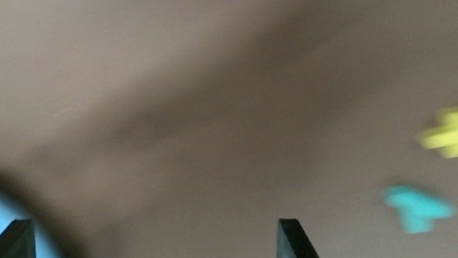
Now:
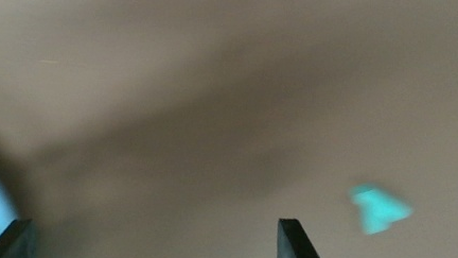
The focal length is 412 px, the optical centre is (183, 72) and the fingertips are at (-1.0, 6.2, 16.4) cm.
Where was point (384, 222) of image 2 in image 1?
[427, 221]
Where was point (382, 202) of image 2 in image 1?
[422, 202]
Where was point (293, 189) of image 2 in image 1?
[324, 188]
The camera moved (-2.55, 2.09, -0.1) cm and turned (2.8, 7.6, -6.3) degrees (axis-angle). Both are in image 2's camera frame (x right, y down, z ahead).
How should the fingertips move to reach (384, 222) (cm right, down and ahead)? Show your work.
In image 1: (427, 221)
Lens distortion: small
Without the rotation = (427, 221) rotated by (-2.8, -7.6, 6.3) degrees = (345, 256)
Disparity in x = 345 - 384 = -39 px
Pixels from centre = 345 - 183 = 162 px
Depth = (focal length * move right - pixels from centre * move ahead) / disparity = (412 * (-2.55) - 162 * (-0.1)) / (-39) = (-1050.6 - (-16.2)) / (-39) = -1034.4 / (-39) = 26.5 cm
Right of the camera = (x - centre x) * depth / focal length = (384 - 183) * 26.5 / 412 = 12.9 cm
Down from the camera = (y - centre y) * depth / focal length = (222 - 72) * 26.5 / 412 = 9.6 cm
From the fingertips = (right, down, depth) - fingertips = (12.9, 9.6, 26.5) - (-1.0, 6.2, 16.4) = (13.9, 3.4, 10.1) cm
Between the fingers? no
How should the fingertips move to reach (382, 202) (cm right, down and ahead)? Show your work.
In image 1: (422, 202)
Lens distortion: small
Without the rotation = (422, 202) rotated by (-2.8, -7.6, 6.3) degrees = (342, 237)
Disparity in x = 342 - 382 = -40 px
Pixels from centre = 342 - 183 = 159 px
Depth = (focal length * move right - pixels from centre * move ahead) / disparity = (412 * (-2.55) - 159 * (-0.1)) / (-40) = (-1050.6 - (-15.9)) / (-40) = -1034.7 / (-40) = 25.9 cm
Right of the camera: about 12.6 cm
Down from the camera: about 8.2 cm
From the fingertips = (right, down, depth) - fingertips = (12.6, 8.2, 25.9) - (-1.0, 6.2, 16.4) = (13.6, 2.0, 9.5) cm
Between the fingers? no
